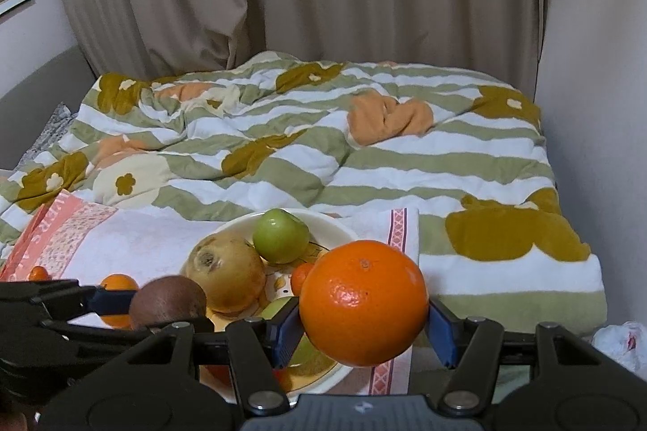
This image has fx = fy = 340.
* **the big orange at <363, 295> real width (cm):** 5
* **distance the big orange at <363, 295> to the white bowl at <329, 233> (cm):** 21
* **measured distance the plate at <314, 370> to the striped blanket at <279, 130> (cm):** 72
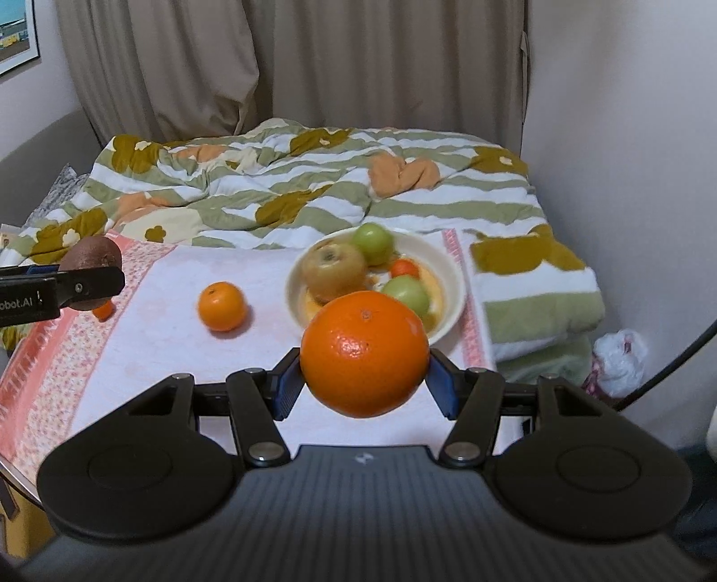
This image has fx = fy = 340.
* **distance the plate at <431, 257> to the big orange at <364, 348> (cm):** 31
